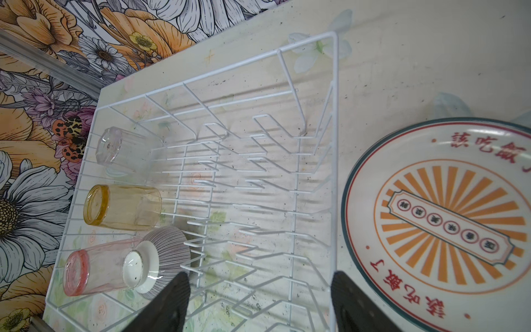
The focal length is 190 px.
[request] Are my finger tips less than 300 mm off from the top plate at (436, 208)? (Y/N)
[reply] Y
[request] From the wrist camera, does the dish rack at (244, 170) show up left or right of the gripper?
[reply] To center on the dish rack at (244, 170), the arm must translate left.
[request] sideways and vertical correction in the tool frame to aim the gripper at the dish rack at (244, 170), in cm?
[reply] To line the gripper up with the dish rack at (244, 170) in its own frame, it should move 2.4 cm to the left and 4.8 cm down.
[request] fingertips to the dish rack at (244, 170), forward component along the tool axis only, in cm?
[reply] In the gripper's forward direction, the gap from the tips to the dish rack at (244, 170) measures 22.8 cm.
